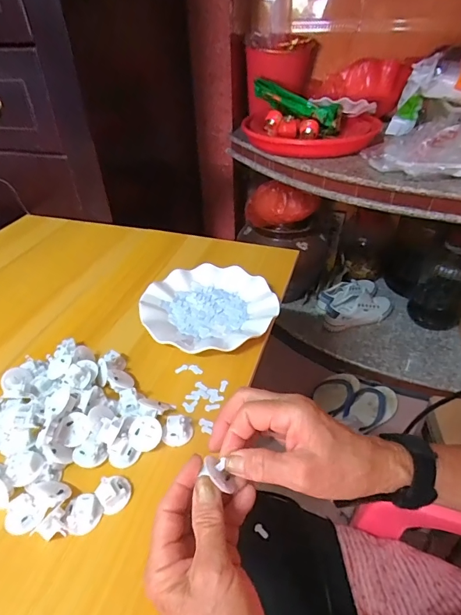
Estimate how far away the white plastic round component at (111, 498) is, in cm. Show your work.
Edges: (113, 475), (113, 515)
Real span ~ 3.6 cm
Span in the image = 515 - 475 = 40 px
Focal length ~ 390 px
Depth = focal length * real span / span in the image = 390 * 3.6 / 40 = 35.1 cm
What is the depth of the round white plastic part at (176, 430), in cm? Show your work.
Edges: (178, 414), (178, 447)
Real span ~ 3.4 cm
Span in the image = 447 - 414 = 33 px
Depth = focal length * real span / span in the image = 390 * 3.4 / 33 = 40.2 cm
